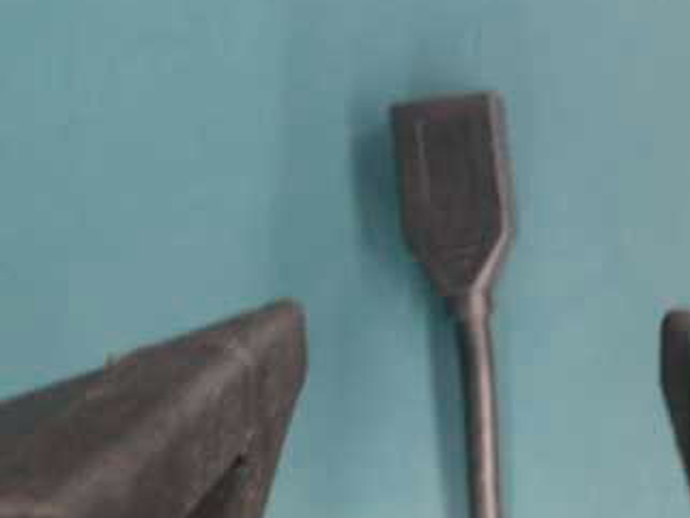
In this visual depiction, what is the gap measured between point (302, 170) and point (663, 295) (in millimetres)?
56

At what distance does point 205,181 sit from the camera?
0.202 meters

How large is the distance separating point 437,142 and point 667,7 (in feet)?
0.140

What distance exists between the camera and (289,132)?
0.201m

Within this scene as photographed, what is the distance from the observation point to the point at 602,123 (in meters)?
0.201

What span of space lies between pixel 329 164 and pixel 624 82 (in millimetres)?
45

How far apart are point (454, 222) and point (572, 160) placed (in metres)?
0.026

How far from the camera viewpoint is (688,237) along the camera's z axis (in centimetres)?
20.0

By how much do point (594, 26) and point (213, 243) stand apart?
65 millimetres

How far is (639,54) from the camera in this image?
7.90 inches

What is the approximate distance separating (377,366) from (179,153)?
4.2 cm

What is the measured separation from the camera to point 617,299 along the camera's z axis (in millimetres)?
200

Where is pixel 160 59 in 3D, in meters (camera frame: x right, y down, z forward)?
(-0.027, -0.029, 0.203)

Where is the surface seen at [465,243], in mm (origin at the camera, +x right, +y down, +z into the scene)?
(16, -2, 185)

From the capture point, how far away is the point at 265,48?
0.202m

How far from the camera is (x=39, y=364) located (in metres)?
0.202

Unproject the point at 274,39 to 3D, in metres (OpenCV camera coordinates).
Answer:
(-0.010, -0.032, 0.202)

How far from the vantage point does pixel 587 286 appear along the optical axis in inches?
7.89
